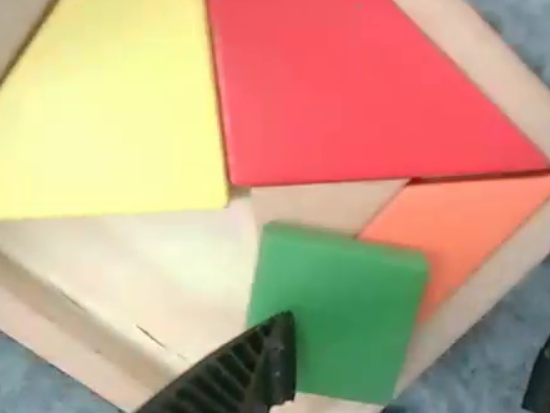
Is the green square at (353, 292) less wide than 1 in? Nope
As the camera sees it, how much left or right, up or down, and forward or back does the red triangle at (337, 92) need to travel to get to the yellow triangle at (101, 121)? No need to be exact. Left 2 in, down 0 in, forward 0 in
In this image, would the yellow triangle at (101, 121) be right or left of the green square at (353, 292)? Left
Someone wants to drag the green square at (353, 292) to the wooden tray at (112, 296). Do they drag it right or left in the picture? Left
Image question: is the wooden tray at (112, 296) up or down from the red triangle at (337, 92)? Down
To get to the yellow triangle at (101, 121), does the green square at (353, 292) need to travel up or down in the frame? Up
